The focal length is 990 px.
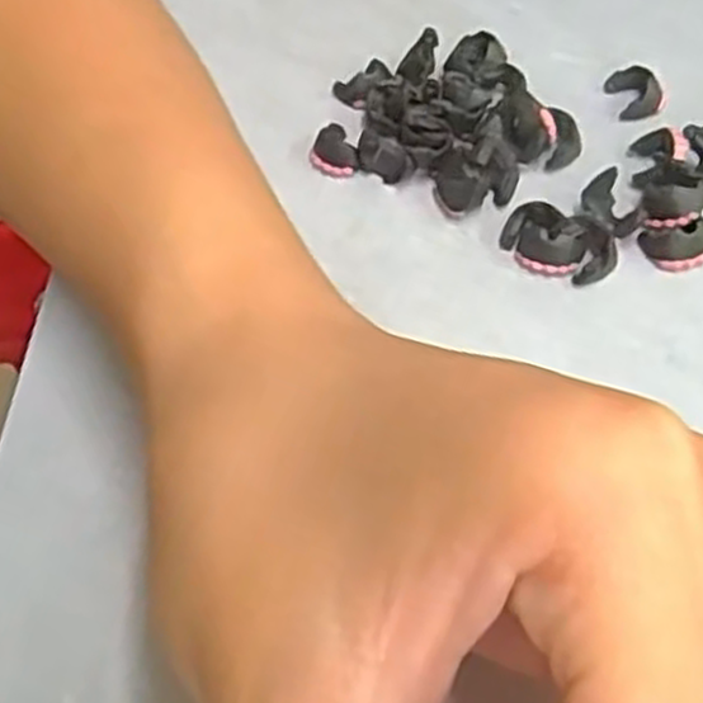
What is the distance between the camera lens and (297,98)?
0.890 ft

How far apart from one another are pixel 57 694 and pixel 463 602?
0.330 feet

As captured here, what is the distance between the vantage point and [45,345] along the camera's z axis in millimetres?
223

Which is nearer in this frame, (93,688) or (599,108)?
(93,688)

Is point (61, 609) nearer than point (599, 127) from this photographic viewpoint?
Yes

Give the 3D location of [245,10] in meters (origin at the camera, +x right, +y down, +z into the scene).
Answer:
(-0.032, -0.103, 0.296)

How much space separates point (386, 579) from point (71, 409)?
0.120 m

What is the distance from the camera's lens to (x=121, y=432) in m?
0.211

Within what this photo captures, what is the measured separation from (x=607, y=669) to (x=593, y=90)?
19.2 centimetres

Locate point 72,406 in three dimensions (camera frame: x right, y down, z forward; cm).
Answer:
(-5.8, 1.1, 21.6)

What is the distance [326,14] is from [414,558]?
8.48 inches

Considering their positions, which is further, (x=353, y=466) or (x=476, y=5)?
(x=476, y=5)

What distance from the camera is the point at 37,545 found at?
200 mm

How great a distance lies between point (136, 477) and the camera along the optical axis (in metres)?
0.205

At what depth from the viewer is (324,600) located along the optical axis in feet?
0.388

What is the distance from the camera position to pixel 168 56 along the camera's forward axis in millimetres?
219

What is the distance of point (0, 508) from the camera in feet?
0.669

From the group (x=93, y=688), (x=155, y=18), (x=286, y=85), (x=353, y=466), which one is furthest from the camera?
(x=286, y=85)

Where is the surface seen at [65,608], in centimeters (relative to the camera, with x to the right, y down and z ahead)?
(-5.2, 4.7, 19.1)

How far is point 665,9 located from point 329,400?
20.0 centimetres

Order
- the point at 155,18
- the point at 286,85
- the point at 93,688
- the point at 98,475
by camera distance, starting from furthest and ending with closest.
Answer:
1. the point at 286,85
2. the point at 155,18
3. the point at 98,475
4. the point at 93,688

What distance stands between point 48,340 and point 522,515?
147mm

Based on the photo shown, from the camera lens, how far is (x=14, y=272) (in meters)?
0.697
